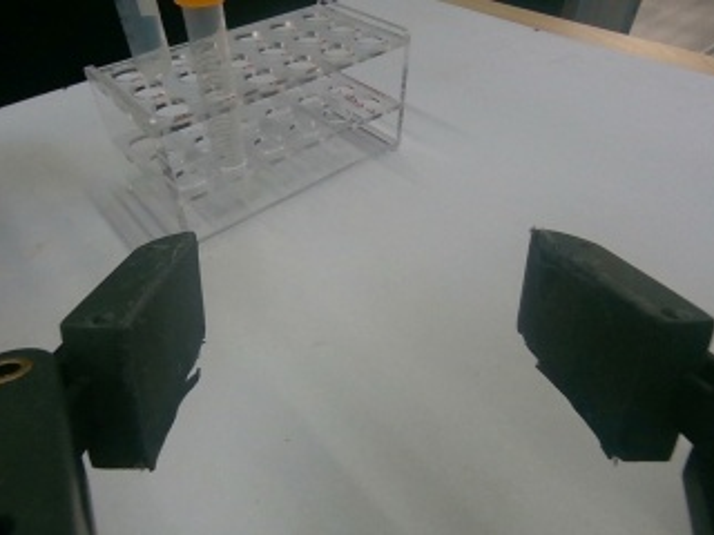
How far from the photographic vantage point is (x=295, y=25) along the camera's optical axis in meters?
0.284

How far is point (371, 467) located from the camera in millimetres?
172

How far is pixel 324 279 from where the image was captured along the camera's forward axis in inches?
9.26

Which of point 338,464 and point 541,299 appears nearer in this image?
point 541,299

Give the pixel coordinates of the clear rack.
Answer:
[268, 110]

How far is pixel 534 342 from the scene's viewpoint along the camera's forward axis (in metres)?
0.101

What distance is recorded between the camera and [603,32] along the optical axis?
509 mm

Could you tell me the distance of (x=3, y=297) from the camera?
225 millimetres

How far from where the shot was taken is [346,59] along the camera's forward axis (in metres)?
0.255

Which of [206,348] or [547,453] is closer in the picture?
[547,453]

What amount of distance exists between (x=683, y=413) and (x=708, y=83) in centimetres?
40.7

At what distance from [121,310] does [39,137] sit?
1.104 ft

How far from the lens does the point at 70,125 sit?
340 millimetres

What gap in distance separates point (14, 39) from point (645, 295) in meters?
0.907

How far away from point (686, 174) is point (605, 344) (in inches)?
10.72

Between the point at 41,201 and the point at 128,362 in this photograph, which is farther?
the point at 41,201

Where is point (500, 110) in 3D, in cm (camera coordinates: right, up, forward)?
(10.2, 11.3, 35.3)

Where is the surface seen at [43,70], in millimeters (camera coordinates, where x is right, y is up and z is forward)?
(-498, 314, 736)
